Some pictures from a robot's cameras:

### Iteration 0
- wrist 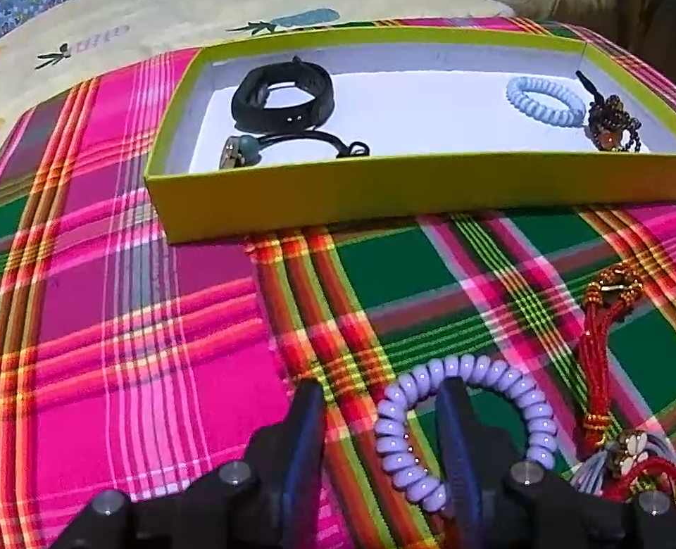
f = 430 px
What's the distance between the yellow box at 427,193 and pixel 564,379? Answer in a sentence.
The 3D distance between the yellow box at 427,193 and pixel 564,379 comes to 86 millimetres.
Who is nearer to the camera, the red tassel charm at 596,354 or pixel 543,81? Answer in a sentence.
From the camera's viewpoint, the closer of the red tassel charm at 596,354 and pixel 543,81 is the red tassel charm at 596,354.
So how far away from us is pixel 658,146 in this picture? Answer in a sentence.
Looking through the camera, pixel 658,146 is about 205 millimetres away.

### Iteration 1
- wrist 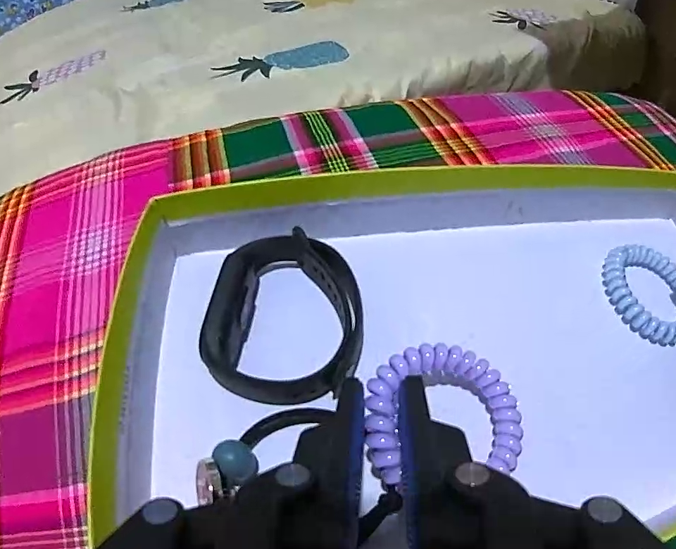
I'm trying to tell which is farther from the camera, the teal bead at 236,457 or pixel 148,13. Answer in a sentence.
In terms of distance to the camera, between the teal bead at 236,457 and pixel 148,13 the larger belongs to pixel 148,13.
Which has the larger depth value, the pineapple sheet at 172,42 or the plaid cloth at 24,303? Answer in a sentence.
Out of the pineapple sheet at 172,42 and the plaid cloth at 24,303, the one further from the camera is the pineapple sheet.
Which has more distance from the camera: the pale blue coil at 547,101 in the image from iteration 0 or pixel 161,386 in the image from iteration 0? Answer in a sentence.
Of the two, pixel 161,386 in the image from iteration 0 and the pale blue coil at 547,101 in the image from iteration 0, the farther is the pale blue coil at 547,101 in the image from iteration 0.
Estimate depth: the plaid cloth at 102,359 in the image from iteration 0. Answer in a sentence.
The depth at the plaid cloth at 102,359 in the image from iteration 0 is 137 millimetres.
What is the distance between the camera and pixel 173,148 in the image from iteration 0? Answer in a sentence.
Pixel 173,148 in the image from iteration 0 has a depth from the camera of 184 millimetres.
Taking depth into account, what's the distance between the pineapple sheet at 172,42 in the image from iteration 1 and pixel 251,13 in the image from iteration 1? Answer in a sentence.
A straight line from the pineapple sheet at 172,42 in the image from iteration 1 to pixel 251,13 in the image from iteration 1 would be 160 millimetres long.
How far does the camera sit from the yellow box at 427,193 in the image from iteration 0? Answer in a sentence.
The depth of the yellow box at 427,193 in the image from iteration 0 is 164 millimetres.
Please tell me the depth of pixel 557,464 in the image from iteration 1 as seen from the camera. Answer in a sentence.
From where the picture was taken, pixel 557,464 in the image from iteration 1 is about 121 millimetres away.
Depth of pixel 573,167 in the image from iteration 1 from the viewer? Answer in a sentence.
Measured from the camera, pixel 573,167 in the image from iteration 1 is 173 millimetres away.
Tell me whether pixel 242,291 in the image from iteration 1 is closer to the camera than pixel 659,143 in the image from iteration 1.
Yes
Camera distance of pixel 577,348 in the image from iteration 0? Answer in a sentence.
The camera is separated from pixel 577,348 in the image from iteration 0 by 133 millimetres.
